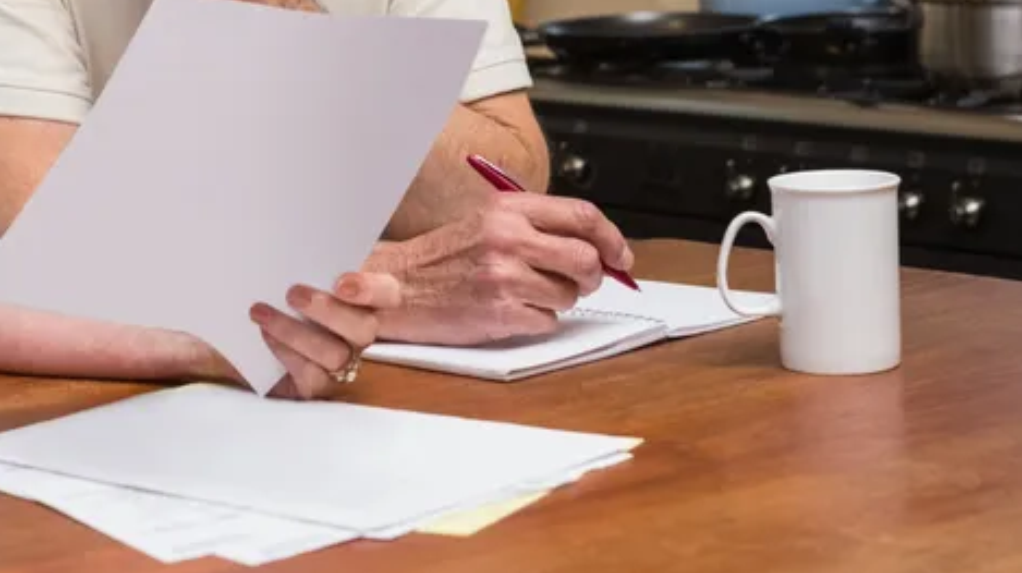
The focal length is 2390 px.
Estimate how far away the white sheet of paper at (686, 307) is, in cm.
186.8
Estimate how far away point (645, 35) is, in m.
3.426
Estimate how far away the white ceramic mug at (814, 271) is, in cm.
165.0
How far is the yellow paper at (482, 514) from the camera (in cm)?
132.7
